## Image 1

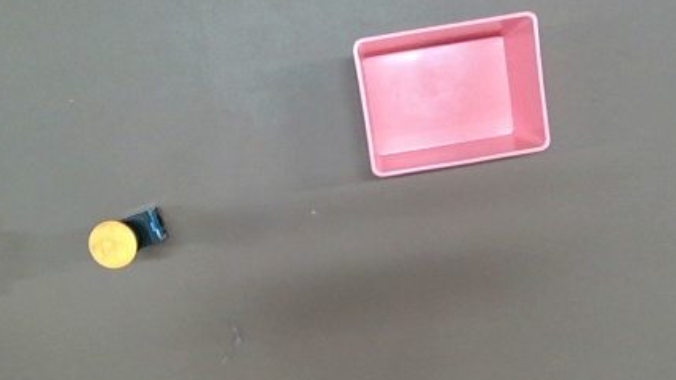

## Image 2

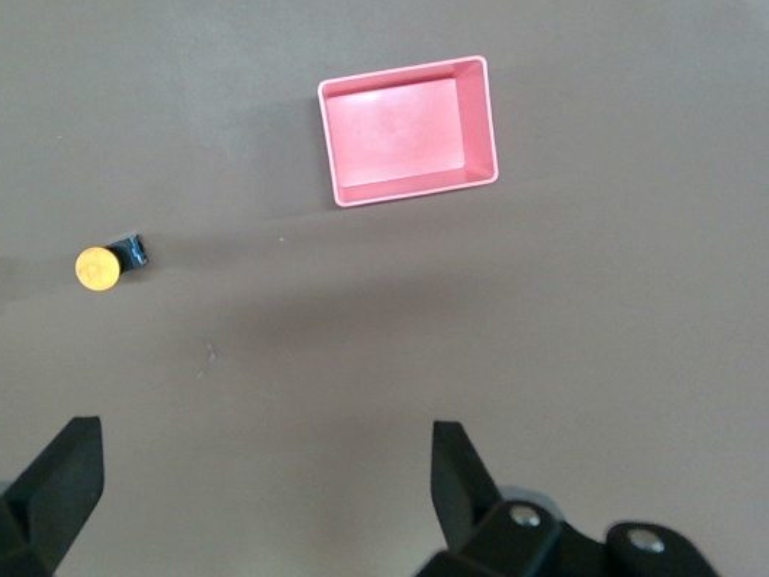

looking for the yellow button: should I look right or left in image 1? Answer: Left
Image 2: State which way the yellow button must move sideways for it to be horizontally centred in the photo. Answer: Right
